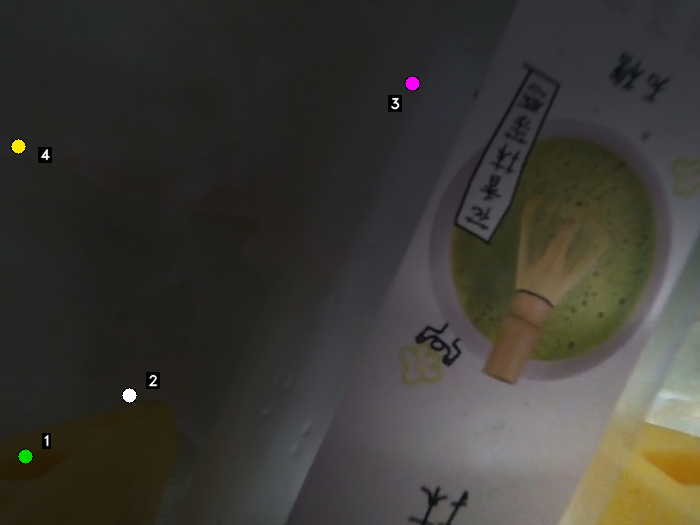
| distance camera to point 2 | 10.0 centimeters |
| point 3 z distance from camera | 10.2 centimeters |
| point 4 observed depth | 9.0 centimeters |
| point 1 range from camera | 6.7 centimeters |
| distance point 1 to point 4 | 6.3 centimeters |
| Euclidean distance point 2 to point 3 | 9.9 centimeters |
